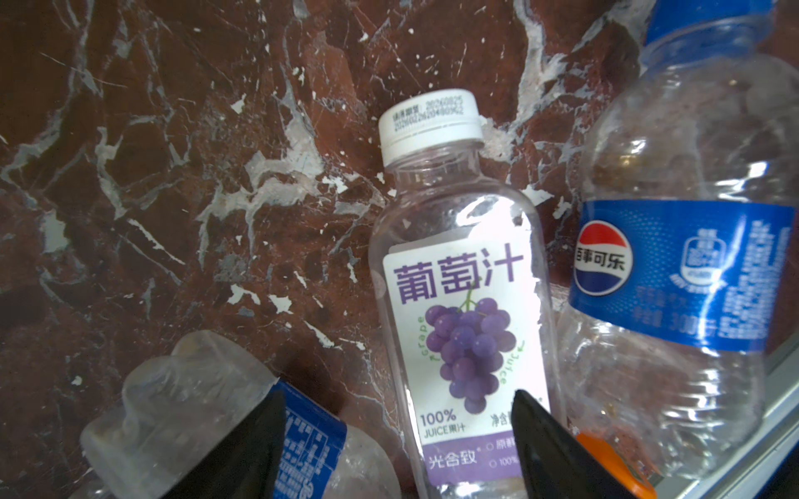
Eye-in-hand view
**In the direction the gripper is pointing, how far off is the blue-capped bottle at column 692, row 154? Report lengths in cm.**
Something like 2.8 centimeters.

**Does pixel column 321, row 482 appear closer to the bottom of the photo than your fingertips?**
Yes.

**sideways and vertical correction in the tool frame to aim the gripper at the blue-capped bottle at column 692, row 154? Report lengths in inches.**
You'd move 3.7 inches right and 2.9 inches up.

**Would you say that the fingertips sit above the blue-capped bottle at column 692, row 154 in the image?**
No.

